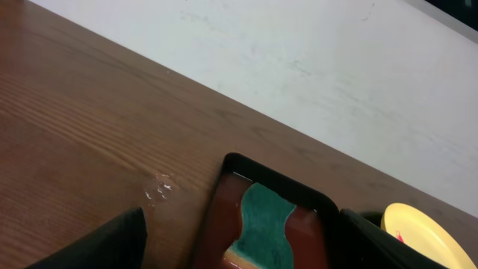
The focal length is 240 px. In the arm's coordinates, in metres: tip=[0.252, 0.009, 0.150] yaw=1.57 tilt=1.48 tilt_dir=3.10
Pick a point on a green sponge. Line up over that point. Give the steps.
Green sponge: pixel (261, 250)
Spot straight below the gripper: below the picture
Offset right in the picture ≈ 0.096 m
Offset up in the picture ≈ 0.097 m
Picture right, in the arm's axes = (cos(yaw), sin(yaw)) = (cos(1.57), sin(1.57)) = (0.001, 1.000)
Picture up, in the arm's axes = (-sin(yaw), cos(yaw)) = (-1.000, 0.001)
Move = offset right · picture right + offset up · picture up = 0.096 · (0.001, 1.000) + 0.097 · (-1.000, 0.001) = (-0.097, 0.096) m
New position = tip + move = (0.252, 0.009) + (-0.097, 0.096) = (0.155, 0.105) m
Length of the move = √((-0.097)² + 0.096²) = 0.136 m
Lined up already (within 0.02 m)? 0.136 ≥ 0.02, so no
